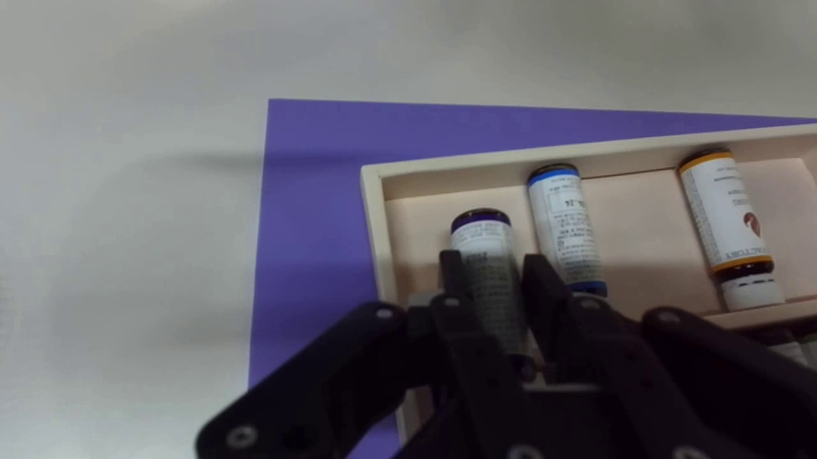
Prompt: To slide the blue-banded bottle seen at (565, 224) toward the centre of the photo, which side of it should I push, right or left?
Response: right

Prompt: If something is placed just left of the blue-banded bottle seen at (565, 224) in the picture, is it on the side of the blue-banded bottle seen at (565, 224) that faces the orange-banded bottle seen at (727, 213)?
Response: no

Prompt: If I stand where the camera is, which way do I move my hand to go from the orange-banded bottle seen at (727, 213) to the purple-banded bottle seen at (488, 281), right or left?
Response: left

